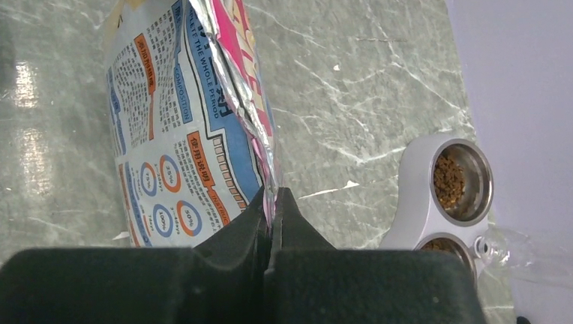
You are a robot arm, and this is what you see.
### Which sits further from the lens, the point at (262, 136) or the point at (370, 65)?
point at (370, 65)

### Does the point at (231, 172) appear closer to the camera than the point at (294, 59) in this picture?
yep

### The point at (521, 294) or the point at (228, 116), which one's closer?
point at (228, 116)

